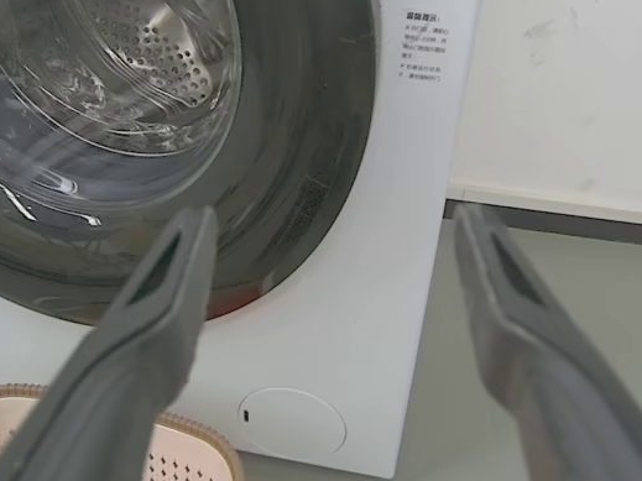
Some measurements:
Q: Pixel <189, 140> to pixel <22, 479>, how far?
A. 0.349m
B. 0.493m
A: B
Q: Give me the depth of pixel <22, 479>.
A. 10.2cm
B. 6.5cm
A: B
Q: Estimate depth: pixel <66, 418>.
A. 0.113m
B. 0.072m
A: B
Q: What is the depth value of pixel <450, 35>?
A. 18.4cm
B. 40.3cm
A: B
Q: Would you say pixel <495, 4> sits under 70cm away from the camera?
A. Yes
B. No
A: B
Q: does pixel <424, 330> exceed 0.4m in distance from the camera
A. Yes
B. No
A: A
